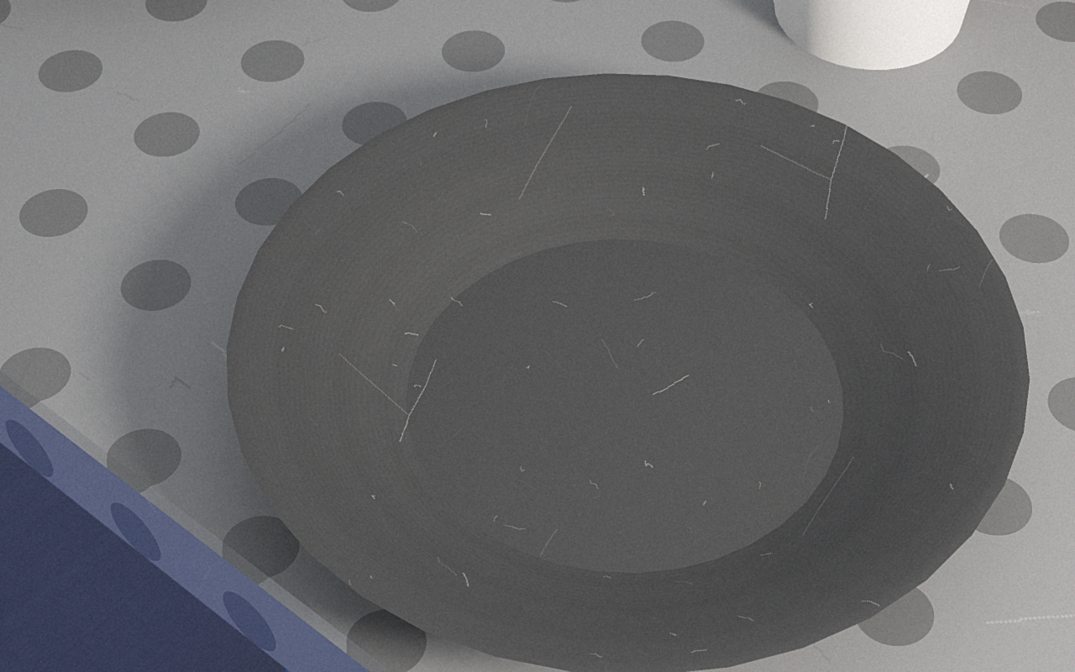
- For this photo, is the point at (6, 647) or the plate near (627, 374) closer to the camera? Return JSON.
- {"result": "plate near (627, 374)"}
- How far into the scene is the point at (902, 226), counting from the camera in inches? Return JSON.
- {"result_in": 19.0}
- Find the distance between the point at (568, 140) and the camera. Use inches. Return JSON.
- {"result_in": 19.9}
